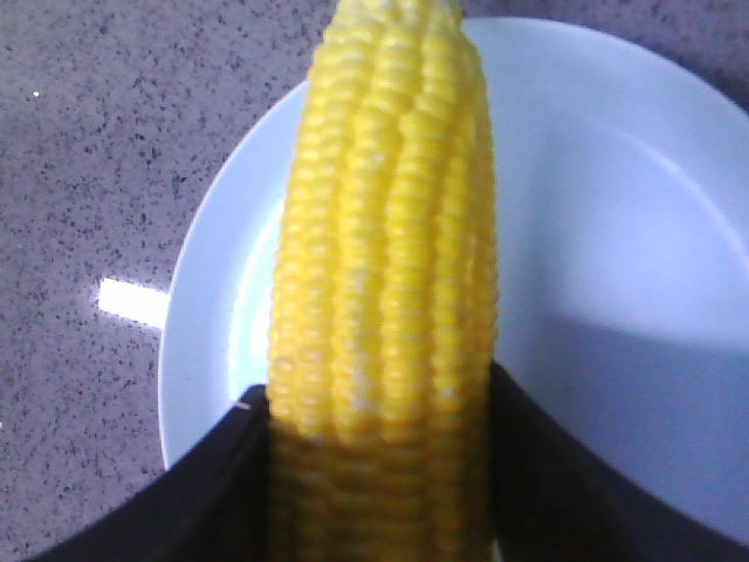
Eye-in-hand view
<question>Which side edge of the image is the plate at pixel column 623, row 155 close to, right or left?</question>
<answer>right</answer>
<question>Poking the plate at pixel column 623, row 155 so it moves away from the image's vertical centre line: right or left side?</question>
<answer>left</answer>
